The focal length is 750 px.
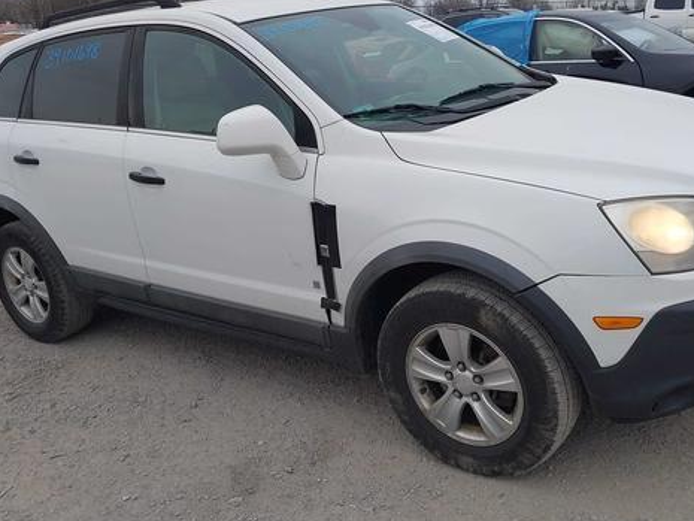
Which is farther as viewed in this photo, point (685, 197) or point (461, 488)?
point (461, 488)

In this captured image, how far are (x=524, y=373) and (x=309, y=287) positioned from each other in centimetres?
95

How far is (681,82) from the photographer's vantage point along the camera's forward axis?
681 cm

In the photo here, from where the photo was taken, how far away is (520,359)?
8.40ft

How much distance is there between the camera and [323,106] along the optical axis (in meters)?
2.98

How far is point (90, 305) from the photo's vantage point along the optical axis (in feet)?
14.5

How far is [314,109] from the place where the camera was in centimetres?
298

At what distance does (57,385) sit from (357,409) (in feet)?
5.46

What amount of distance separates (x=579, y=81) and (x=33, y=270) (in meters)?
3.22

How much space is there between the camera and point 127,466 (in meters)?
3.24

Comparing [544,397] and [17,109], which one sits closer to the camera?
[544,397]

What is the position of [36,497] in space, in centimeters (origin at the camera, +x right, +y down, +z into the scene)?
(-123, 94, 310)

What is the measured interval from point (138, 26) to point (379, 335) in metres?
1.95

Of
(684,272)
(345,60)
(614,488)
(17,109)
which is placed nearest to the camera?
(684,272)

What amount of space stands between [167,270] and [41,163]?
1.04 meters

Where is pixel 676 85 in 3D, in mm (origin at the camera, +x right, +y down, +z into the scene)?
(3067, -1622, 6832)

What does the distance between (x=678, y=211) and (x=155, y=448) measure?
7.67 ft

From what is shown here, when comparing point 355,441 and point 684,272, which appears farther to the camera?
point 355,441

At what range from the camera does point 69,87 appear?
3997 millimetres

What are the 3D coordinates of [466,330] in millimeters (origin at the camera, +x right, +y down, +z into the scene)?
(425, 249, 2681)

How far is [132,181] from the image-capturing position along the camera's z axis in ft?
11.7

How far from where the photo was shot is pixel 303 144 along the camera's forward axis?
2979 mm

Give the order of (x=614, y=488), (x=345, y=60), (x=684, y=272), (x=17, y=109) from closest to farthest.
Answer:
1. (x=684, y=272)
2. (x=614, y=488)
3. (x=345, y=60)
4. (x=17, y=109)
